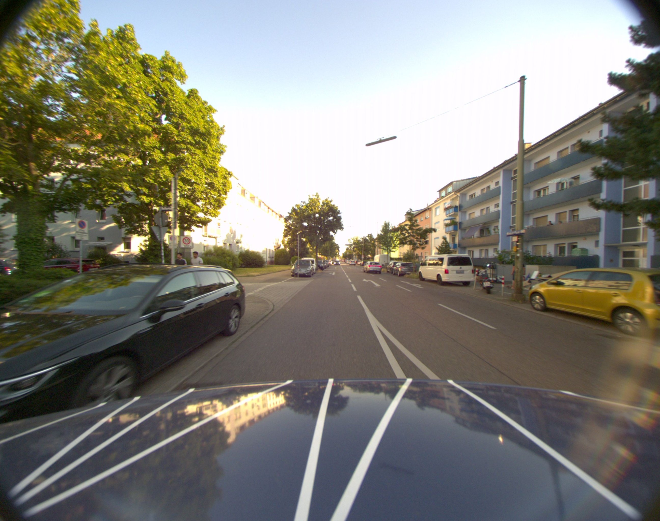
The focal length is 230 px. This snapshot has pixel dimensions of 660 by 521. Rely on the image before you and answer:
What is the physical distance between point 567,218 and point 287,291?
24.4 metres

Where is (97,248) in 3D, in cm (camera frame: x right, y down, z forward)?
(-2251, -142, 2232)

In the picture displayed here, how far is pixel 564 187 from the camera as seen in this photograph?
20.7 meters

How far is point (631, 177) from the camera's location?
7041 millimetres

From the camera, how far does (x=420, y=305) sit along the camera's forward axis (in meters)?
8.58

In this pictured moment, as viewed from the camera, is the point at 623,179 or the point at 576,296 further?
the point at 623,179

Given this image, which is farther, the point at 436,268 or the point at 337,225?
the point at 337,225

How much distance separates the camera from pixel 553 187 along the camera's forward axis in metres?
21.2

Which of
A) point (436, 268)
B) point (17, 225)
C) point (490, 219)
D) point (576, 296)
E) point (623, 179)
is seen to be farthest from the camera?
point (490, 219)

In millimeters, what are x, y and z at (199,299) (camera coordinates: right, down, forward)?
(-2152, 596, 3777)

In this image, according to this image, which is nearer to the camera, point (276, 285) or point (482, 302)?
point (482, 302)

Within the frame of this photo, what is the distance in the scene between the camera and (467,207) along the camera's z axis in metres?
33.2

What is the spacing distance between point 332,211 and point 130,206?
56.6 feet

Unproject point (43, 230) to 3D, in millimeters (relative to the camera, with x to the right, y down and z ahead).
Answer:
(-12120, -1382, 9751)

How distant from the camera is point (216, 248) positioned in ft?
75.6

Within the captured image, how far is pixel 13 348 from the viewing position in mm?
2018

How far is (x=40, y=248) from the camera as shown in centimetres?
988

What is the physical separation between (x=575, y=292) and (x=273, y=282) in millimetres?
14657

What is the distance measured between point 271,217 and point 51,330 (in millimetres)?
49412

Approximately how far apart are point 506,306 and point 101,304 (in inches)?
462

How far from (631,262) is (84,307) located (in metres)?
27.6

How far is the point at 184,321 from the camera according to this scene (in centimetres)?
329

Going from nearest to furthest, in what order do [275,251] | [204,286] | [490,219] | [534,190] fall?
[204,286]
[534,190]
[490,219]
[275,251]
